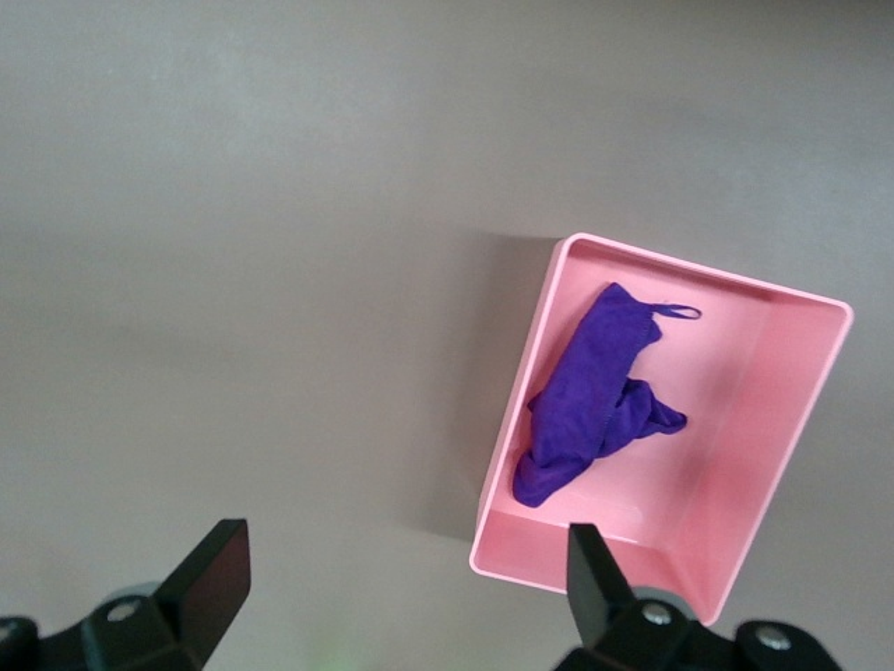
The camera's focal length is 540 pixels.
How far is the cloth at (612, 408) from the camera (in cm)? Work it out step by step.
Physical size ~ 11.7 cm
Edges: (553, 371), (652, 433)
Size in the image = sqrt((652 - 553)**2 + (433 - 371)**2) = 117 px
Depth = focal length * physical size / size in the image = 540 * 11.7 / 117 = 54.0 cm
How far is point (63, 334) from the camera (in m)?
0.568
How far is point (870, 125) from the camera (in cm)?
48.6
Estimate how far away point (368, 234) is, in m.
0.528
